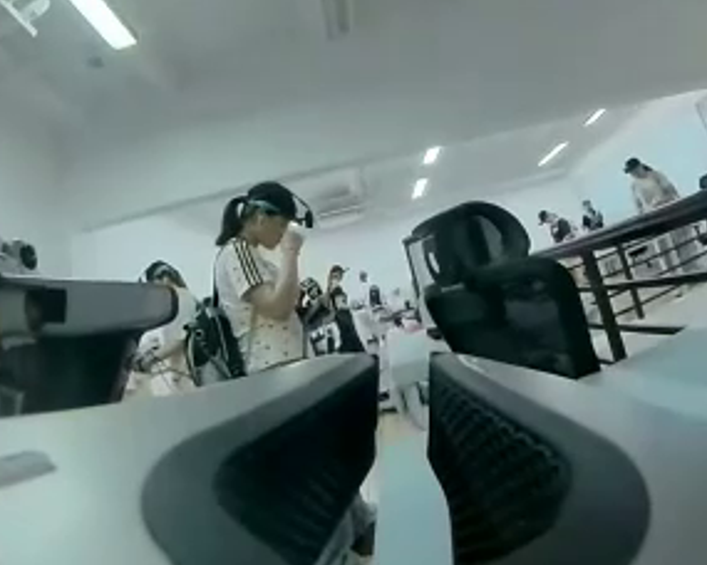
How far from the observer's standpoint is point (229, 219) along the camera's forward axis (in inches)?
55.52

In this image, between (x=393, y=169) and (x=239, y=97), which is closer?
(x=239, y=97)

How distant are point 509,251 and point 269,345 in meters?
0.855

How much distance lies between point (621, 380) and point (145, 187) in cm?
366.1

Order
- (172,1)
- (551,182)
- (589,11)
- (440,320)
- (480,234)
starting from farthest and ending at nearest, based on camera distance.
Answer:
(551,182), (589,11), (172,1), (440,320), (480,234)

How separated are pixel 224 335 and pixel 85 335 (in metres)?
1.140

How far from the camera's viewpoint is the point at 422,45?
2.985 metres

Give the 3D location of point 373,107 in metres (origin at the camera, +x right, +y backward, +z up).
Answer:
(0.156, -3.074, 1.536)

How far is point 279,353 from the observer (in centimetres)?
130.0

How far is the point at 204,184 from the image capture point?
10.387ft

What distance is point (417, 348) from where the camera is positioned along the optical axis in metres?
1.664

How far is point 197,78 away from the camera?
3.090 m

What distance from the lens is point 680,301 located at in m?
2.954

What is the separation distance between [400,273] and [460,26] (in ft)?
11.083

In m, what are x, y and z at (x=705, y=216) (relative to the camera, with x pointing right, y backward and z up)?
(0.969, -0.778, 0.121)

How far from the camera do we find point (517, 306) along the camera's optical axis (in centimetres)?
77.1

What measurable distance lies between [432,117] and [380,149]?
0.573 meters

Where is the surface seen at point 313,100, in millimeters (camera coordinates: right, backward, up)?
(-386, -3076, 1598)

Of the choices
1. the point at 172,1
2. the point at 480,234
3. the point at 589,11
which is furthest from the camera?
the point at 589,11

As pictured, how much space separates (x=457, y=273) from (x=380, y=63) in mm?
2950

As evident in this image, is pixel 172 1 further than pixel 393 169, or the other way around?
pixel 393 169

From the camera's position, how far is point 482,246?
79.8 centimetres

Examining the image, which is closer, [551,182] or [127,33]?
[127,33]
